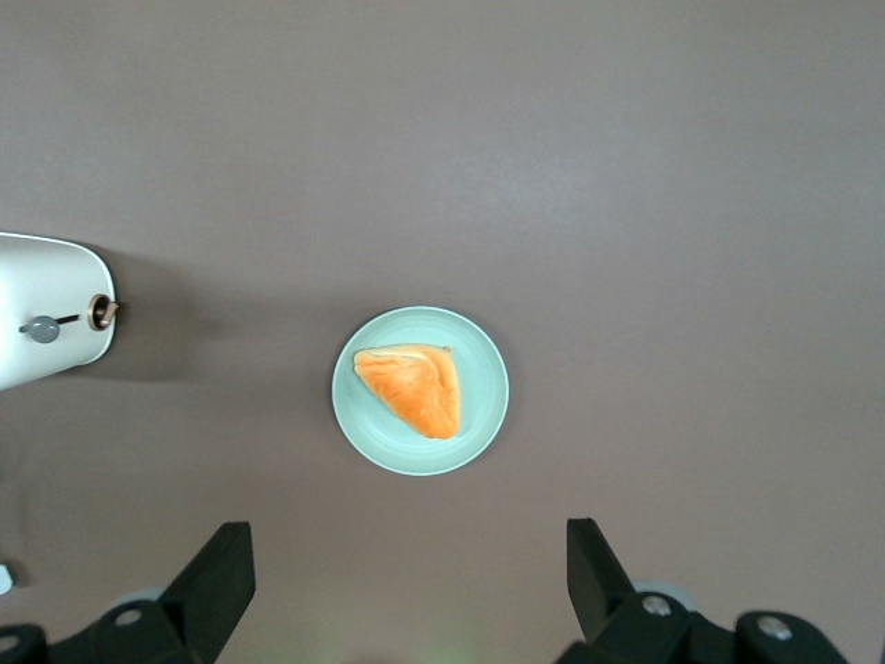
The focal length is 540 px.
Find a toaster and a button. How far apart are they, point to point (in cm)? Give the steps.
Toaster: pixel (49, 285), depth ≈ 48.8 cm
Button: pixel (40, 327), depth ≈ 45.4 cm
Offset across the image ≈ 4.3 cm
Depth offset = 48.8 - 45.4 = 3.4 cm
Distance = sqrt(offset across the image^2 + depth offset^2) = sqrt(4.3^2 + 3.4^2) = 5.5 cm
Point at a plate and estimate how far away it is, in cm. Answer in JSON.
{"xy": [483, 415], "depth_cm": 62.1}
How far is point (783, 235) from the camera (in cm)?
61.0
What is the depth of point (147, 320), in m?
0.600
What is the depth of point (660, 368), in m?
0.633
